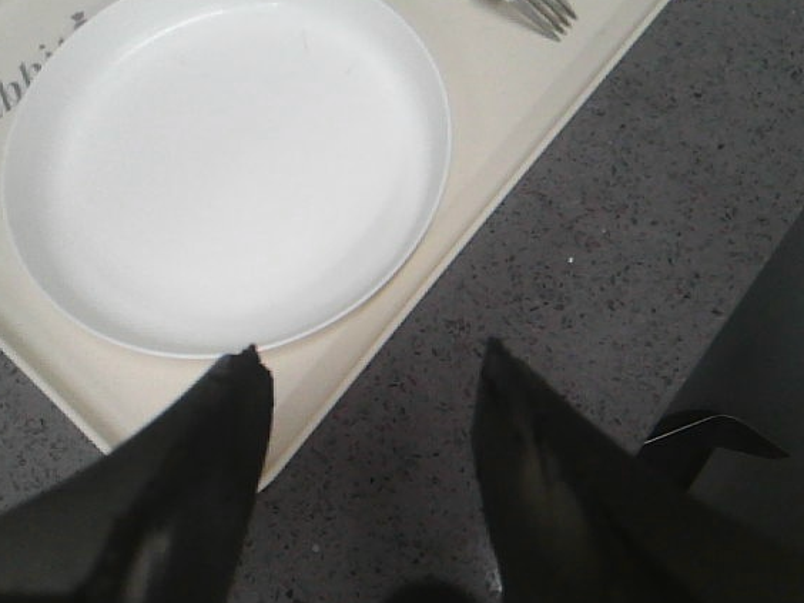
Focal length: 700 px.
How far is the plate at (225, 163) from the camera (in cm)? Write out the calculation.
Real span: about 18.4 cm
Edges: (4, 193), (449, 124)
Span in pixels = sqrt((449 - 4)^2 + (193 - 124)^2) = 450 px
Depth = focal length * real span / span in pixels = 700 * 18.4 / 450 = 28.6 cm
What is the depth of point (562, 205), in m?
0.286
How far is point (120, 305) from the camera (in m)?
0.279
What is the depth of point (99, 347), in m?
0.275
